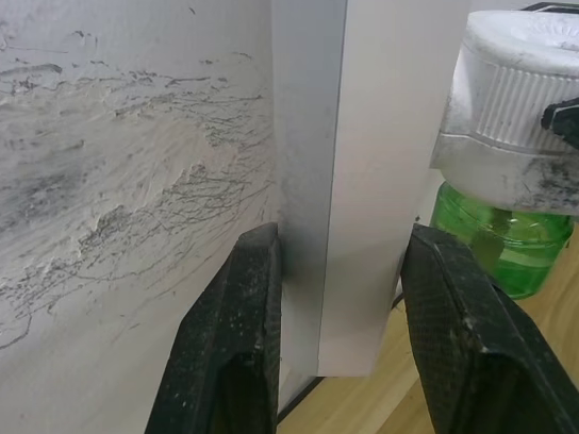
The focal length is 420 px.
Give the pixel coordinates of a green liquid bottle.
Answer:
(503, 244)

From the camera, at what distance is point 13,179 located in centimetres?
9.9

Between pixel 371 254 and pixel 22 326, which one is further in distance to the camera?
pixel 22 326

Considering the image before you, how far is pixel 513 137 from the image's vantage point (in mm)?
92

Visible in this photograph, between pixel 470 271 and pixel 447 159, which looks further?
pixel 447 159

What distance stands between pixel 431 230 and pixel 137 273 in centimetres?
9.5

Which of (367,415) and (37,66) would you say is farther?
(367,415)

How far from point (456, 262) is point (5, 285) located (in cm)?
11.4

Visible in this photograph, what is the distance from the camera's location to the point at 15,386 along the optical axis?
0.450 ft

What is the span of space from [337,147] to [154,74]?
55 millimetres

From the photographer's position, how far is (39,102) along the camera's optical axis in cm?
9.0

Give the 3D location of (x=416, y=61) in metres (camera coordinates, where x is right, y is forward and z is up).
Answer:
(0.019, 0.063, 0.024)

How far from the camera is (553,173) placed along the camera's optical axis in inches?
3.70

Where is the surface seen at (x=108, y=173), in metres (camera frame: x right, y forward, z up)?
(-0.047, 0.110, 0.011)

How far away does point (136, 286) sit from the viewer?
0.463 ft

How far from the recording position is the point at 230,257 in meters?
0.082

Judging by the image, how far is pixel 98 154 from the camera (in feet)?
0.347

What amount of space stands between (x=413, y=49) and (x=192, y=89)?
66mm
